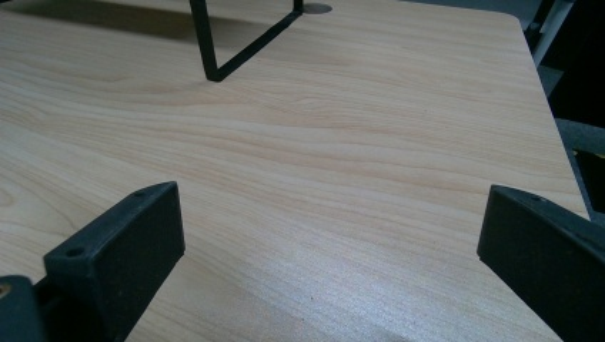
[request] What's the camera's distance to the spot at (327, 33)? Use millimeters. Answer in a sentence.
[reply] The distance from the camera to the spot at (327, 33) is 297 millimetres.
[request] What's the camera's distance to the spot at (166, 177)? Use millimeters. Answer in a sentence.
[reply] The distance from the camera to the spot at (166, 177) is 150 millimetres.
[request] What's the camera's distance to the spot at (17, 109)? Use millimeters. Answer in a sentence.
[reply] The distance from the camera to the spot at (17, 109) is 191 millimetres.
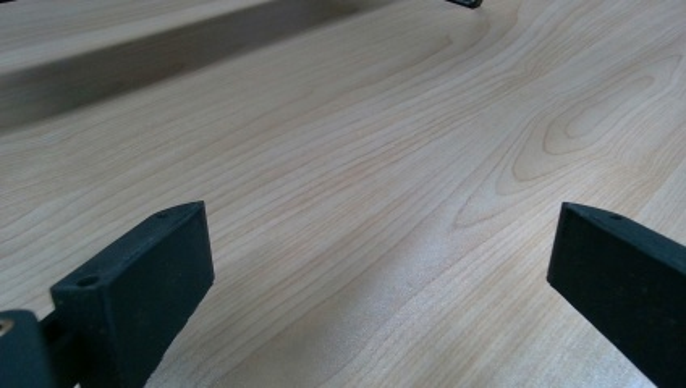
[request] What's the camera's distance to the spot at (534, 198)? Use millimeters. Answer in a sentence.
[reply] The distance from the camera to the spot at (534, 198) is 166 millimetres.
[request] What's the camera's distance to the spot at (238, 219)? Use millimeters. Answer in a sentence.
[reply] The distance from the camera to the spot at (238, 219) is 158 millimetres.
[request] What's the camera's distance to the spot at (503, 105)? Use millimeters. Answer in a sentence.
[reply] The distance from the camera to the spot at (503, 105) is 211 millimetres.
